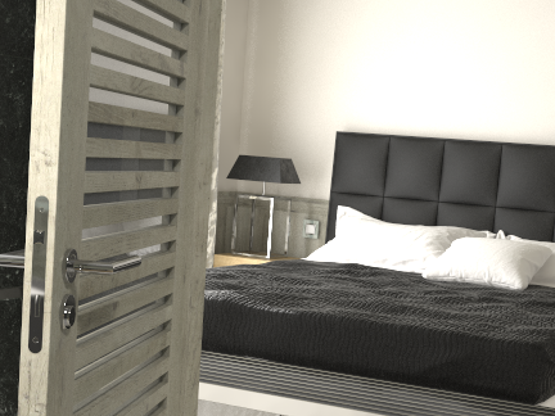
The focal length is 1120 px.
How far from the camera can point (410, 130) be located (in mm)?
7651

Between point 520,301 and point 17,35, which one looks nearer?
point 17,35

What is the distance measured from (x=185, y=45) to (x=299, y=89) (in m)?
5.35

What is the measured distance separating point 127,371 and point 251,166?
5270 mm

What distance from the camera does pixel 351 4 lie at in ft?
25.8

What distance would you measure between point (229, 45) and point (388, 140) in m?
1.37

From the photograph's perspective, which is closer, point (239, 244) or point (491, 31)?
point (491, 31)

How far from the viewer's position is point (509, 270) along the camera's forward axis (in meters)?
6.24

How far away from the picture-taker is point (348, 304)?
5.13 metres

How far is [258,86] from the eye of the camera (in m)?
8.22

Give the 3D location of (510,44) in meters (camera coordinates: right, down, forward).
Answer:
(1.53, -1.07, 7.31)

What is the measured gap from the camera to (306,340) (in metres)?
4.77

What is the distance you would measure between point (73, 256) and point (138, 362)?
1.86 ft

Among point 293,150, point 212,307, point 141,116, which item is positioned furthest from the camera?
point 293,150

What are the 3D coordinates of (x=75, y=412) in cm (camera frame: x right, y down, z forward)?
(-39, 39, 216)

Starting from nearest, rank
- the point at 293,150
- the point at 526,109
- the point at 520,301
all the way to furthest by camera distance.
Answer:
1. the point at 520,301
2. the point at 526,109
3. the point at 293,150

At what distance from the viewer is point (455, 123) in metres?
7.49

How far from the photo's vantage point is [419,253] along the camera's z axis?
6895 mm

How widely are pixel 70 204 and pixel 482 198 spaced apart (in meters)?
5.54

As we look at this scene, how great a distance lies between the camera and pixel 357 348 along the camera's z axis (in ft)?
15.3

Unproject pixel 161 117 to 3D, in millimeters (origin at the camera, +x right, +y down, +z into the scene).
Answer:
(-259, -202, 2561)

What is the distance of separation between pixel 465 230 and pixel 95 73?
5.30 meters

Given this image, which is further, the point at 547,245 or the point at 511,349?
the point at 547,245
